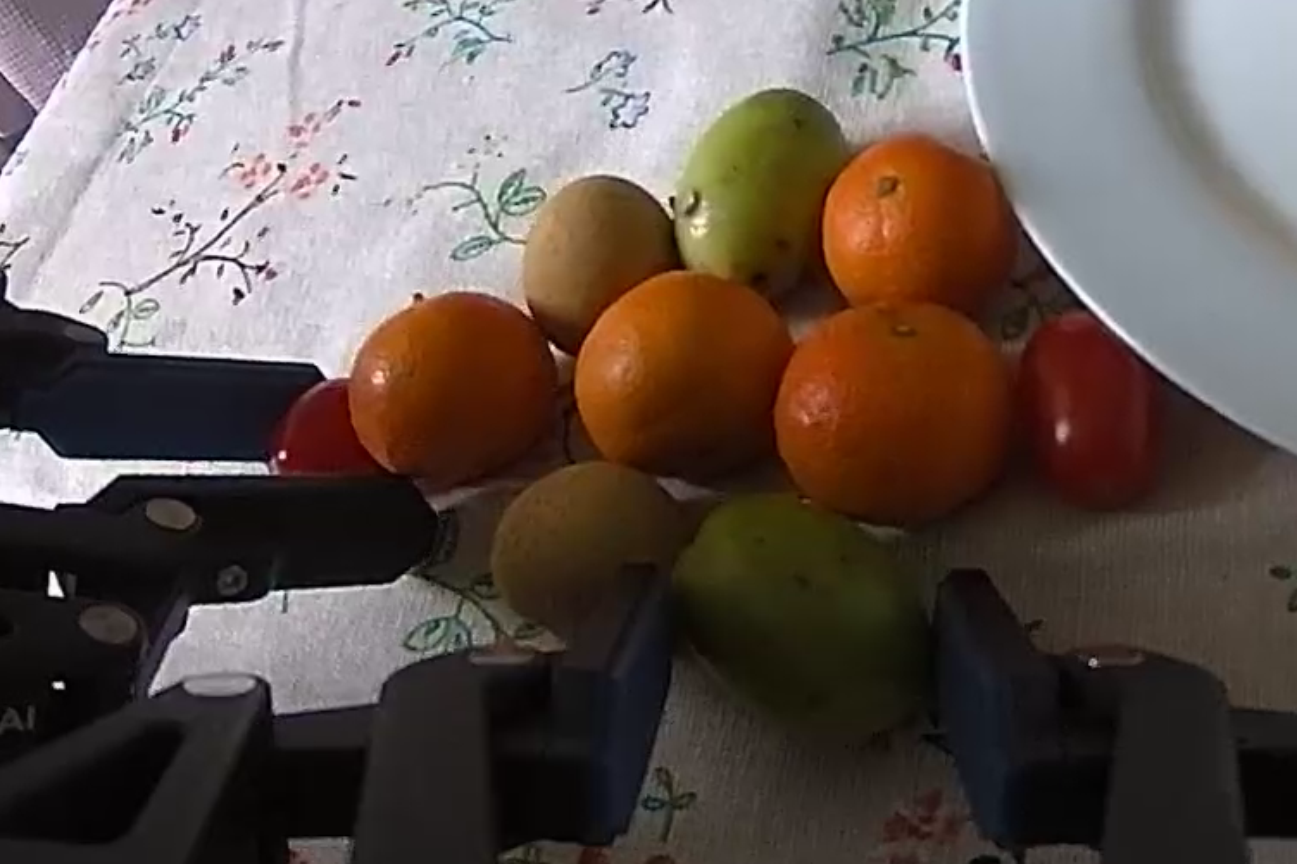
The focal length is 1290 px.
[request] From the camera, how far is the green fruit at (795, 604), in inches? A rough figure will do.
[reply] 6 in
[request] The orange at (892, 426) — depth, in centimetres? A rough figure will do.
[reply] 16 cm
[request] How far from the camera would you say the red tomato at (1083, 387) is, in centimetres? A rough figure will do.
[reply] 17 cm
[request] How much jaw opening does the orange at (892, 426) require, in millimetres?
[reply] 31 mm
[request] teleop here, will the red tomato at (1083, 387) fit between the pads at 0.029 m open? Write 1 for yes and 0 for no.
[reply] 1
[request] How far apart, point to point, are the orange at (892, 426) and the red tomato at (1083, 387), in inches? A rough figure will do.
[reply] 1 in
